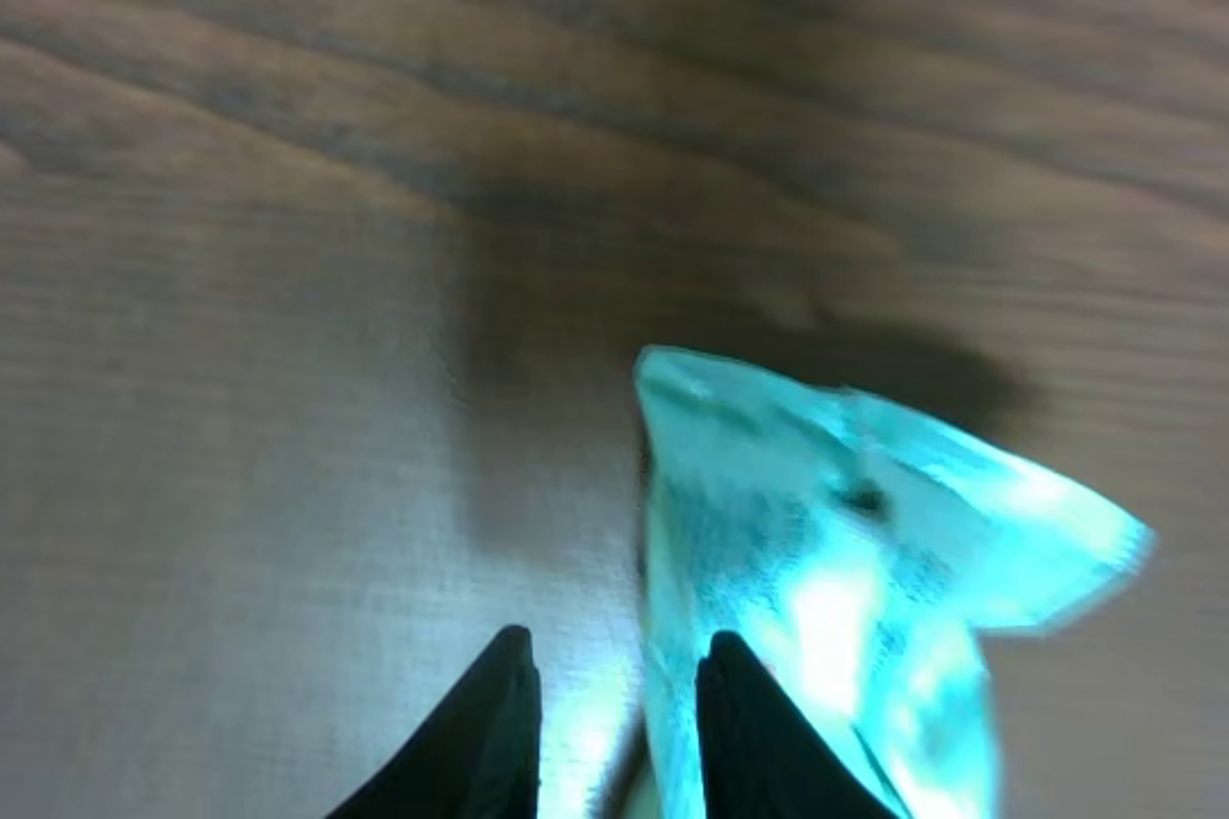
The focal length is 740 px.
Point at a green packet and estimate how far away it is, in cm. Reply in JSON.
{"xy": [861, 538], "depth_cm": 13.2}
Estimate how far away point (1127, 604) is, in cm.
15.0
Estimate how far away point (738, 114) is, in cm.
13.5
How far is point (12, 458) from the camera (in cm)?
13.8
